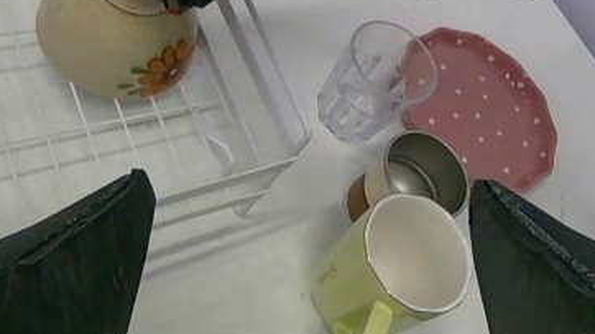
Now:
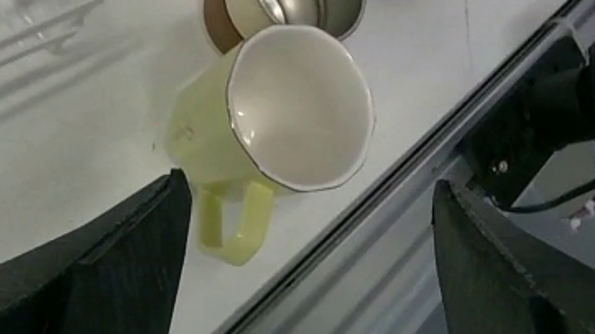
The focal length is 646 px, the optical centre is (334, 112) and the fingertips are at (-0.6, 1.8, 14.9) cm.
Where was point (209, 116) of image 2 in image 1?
[350, 254]
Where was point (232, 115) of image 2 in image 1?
[368, 251]
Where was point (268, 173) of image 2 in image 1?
[392, 294]
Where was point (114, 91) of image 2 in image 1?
[279, 249]
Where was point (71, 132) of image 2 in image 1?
[247, 274]
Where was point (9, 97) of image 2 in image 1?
[208, 243]
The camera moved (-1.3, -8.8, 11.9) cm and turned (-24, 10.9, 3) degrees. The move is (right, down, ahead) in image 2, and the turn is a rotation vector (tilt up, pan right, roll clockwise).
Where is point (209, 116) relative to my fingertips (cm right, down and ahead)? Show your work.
In image 1: (350, 254)
Lens distortion: small
With the camera's turn undone = (350, 254) rotated by (24, -10.9, -3) degrees = (225, -19)
Parallax in y = -19 - 116 = -135 px
Pixels from centre = -19 - 112 = -131 px
Depth = (focal length × move down - pixels from centre × move ahead) / parallax = (646 × (-8.8) - (-131) × 11.9) / (-135) = (-5684.8 - (-1558.9)) / (-135) = -4125.9 / (-135) = 30.6 cm
Right of the camera = (x - centre x) × depth / focal length = (209 - 334) × 30.6 / 646 = -5.9 cm
Down from the camera = (y - centre y) × depth / focal length = (116 - 112) × 30.6 / 646 = 0.2 cm
Offset = (right, down, depth) - fingertips = (-5.9, 0.2, 30.6) - (-0.6, 1.8, 14.9) = (-5.3, -1.6, 15.7) cm
Would closing now pinch that exact spot? no
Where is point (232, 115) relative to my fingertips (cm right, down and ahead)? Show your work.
In image 1: (368, 251)
Lens distortion: small
With the camera's turn undone = (368, 251) rotated by (24, -10.9, -3) degrees = (243, -23)
Parallax in y = -23 - 115 = -138 px
Pixels from centre = -23 - 112 = -135 px
Depth = (focal length × move down - pixels from centre × move ahead) / parallax = (646 × (-8.8) - (-135) × 11.9) / (-138) = (-5684.8 - (-1606.5)) / (-138) = -4078.3 / (-138) = 29.6 cm
Right of the camera = (x - centre x) × depth / focal length = (232 - 334) × 29.6 / 646 = -4.7 cm
Down from the camera = (y - centre y) × depth / focal length = (115 - 112) × 29.6 / 646 = 0.1 cm
Offset = (right, down, depth) - fingertips = (-4.7, 0.1, 29.6) - (-0.6, 1.8, 14.9) = (-4.1, -1.7, 14.7) cm
Would closing now pinch that exact spot? no
